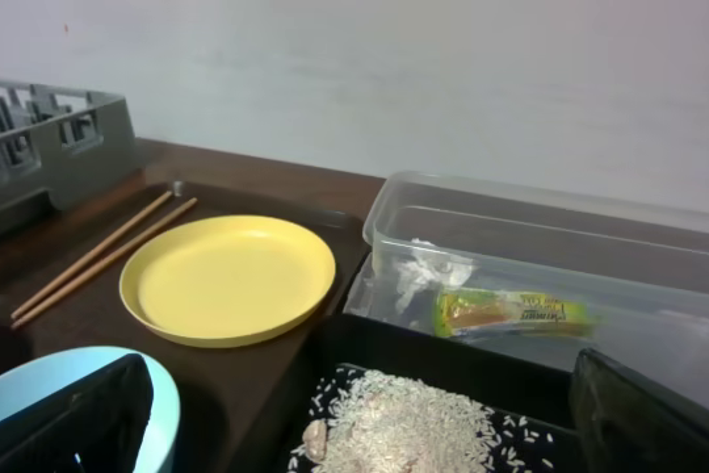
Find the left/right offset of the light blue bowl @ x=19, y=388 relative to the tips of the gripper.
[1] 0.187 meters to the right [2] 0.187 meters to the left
2
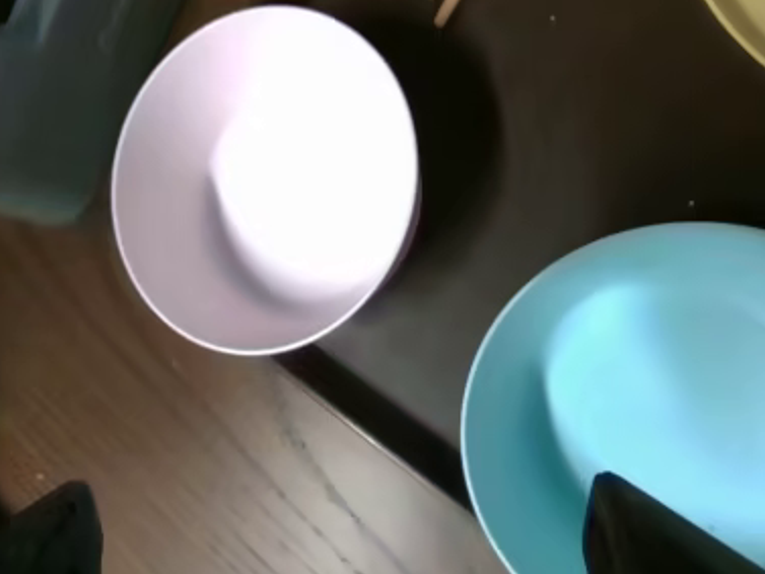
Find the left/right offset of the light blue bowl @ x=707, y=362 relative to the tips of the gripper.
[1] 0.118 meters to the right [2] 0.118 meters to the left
1
